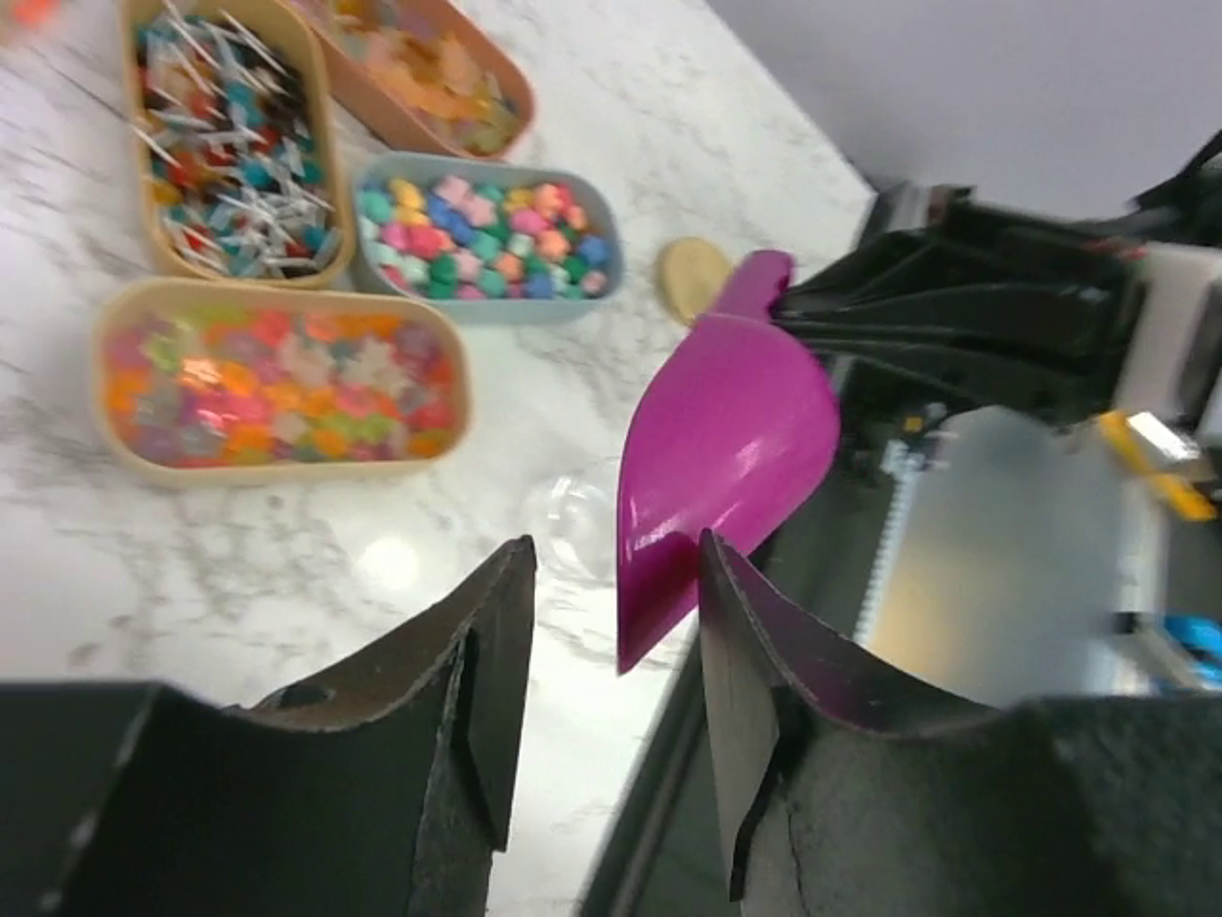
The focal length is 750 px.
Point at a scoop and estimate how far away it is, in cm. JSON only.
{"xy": [736, 421], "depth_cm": 18.2}
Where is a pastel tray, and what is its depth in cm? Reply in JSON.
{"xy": [226, 383], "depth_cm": 39.9}
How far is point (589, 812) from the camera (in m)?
0.475
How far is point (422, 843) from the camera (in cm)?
6.6
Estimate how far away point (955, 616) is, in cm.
72.6
